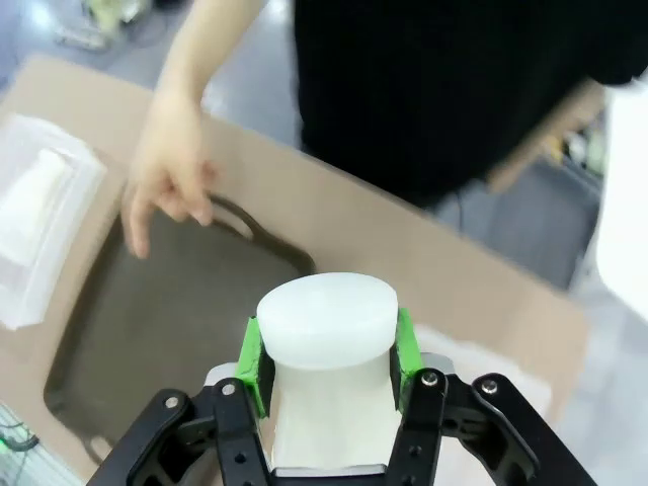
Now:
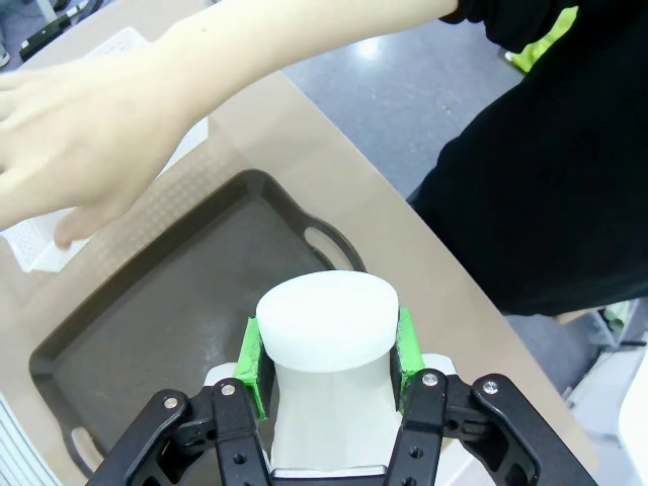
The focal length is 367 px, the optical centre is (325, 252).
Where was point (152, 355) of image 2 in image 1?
[124, 355]
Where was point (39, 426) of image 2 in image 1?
[71, 449]
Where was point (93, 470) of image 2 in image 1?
hidden
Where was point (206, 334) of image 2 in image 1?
[155, 322]
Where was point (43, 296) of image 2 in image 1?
[38, 345]
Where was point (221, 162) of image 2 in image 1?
[123, 185]
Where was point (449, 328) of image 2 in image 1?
[357, 242]
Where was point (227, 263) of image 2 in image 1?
[152, 261]
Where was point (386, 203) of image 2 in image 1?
[262, 157]
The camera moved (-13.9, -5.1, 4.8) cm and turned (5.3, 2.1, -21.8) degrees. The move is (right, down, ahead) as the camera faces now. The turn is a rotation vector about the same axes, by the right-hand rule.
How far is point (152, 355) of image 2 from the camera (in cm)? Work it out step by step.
Same point in image 1: (124, 355)
Lens distortion: too large to triangulate
Estimated depth: about 37.6 cm
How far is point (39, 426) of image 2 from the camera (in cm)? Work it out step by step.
Same point in image 1: (71, 449)
Lens distortion: too large to triangulate
Estimated depth: about 32.9 cm
